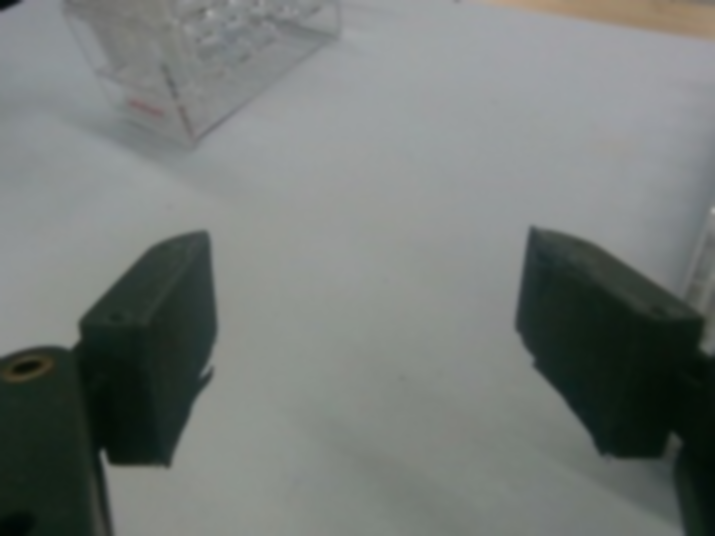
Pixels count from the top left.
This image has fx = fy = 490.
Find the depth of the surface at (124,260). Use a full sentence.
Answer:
The camera sees the surface at (124,260) at a depth of 0.234 metres.
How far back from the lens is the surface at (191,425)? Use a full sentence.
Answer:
The camera is separated from the surface at (191,425) by 0.178 metres.
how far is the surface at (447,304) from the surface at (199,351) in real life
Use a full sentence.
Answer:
From the surface at (199,351) to the surface at (447,304) it is 0.135 metres.
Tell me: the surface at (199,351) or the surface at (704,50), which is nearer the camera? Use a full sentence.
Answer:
When the surface at (199,351) and the surface at (704,50) are compared by distance to the camera, the closer is the surface at (199,351).
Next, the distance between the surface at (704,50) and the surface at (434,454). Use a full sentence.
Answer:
From the surface at (704,50) to the surface at (434,454) it is 0.314 metres.
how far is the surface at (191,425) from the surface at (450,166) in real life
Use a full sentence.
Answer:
Between the surface at (450,166) and the surface at (191,425), the distance is 0.179 metres.
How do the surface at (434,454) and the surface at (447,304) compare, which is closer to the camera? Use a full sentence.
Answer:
For the surface at (434,454) versus the surface at (447,304), closer to the camera is the surface at (434,454).
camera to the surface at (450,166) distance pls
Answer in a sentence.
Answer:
The distance between the camera and the surface at (450,166) comes out to 0.261 metres.
